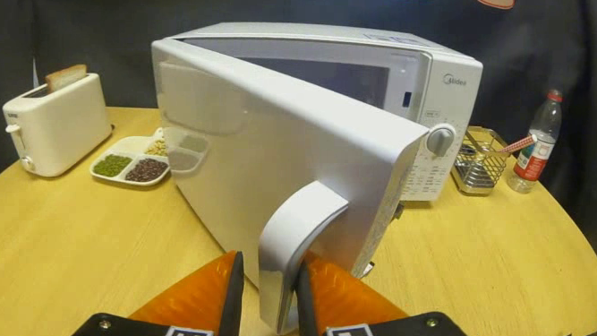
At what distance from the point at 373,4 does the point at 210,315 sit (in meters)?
0.711

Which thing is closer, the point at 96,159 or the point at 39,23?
the point at 96,159

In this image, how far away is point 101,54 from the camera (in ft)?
2.031

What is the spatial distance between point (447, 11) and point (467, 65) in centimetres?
42.4

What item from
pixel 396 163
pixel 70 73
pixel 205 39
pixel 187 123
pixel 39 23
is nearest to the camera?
pixel 396 163

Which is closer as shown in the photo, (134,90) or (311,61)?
(311,61)

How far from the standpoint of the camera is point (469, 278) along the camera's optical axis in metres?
0.298

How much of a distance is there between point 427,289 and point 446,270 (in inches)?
1.71

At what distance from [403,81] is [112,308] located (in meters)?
0.446

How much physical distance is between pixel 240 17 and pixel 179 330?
71.2cm

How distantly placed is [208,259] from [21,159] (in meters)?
0.421

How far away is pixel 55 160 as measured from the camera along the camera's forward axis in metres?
0.387

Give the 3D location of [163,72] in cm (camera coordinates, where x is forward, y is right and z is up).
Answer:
(27.0, -14.2, 11.4)

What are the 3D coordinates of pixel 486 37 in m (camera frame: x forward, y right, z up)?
(0.559, 0.491, 0.356)

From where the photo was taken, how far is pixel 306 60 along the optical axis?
31.1 cm

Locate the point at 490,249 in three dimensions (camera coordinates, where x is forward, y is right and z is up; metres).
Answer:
(0.334, 0.271, -0.138)

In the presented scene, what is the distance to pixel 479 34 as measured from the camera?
56.0 cm

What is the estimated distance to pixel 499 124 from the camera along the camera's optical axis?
680mm

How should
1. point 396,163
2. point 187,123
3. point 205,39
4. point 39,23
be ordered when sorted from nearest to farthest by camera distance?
point 396,163 < point 187,123 < point 205,39 < point 39,23

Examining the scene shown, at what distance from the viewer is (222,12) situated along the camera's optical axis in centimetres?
59.0

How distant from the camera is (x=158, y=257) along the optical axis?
0.307m

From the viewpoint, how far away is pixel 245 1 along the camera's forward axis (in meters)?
0.577
